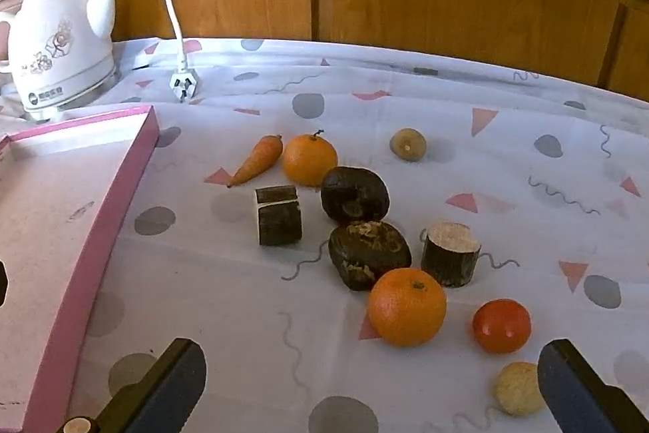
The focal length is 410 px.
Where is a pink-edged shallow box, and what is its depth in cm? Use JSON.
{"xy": [44, 204], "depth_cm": 25.6}
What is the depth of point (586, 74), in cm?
46.4
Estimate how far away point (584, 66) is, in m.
0.459
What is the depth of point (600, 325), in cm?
21.6
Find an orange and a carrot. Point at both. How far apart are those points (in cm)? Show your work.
Orange: pixel (407, 300), depth ≈ 18.9 cm
Carrot: pixel (266, 153), depth ≈ 30.7 cm
Offset across the image ≈ 13.1 cm
Depth offset = 30.7 − 18.9 = 11.8 cm
Straight-line distance = √(offset across the image² + depth offset²) = √(13.1² + 11.8²) = 17.6 cm
